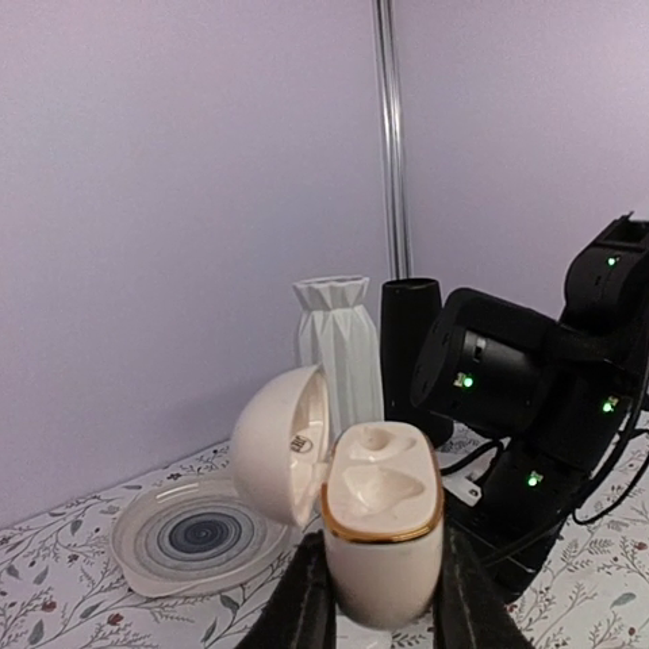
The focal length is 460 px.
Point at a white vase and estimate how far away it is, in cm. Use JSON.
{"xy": [337, 337], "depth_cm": 40.0}
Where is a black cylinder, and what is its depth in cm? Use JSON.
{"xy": [409, 300], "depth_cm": 54.8}
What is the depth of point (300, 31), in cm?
67.6
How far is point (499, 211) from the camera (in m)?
0.77
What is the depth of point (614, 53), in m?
0.58
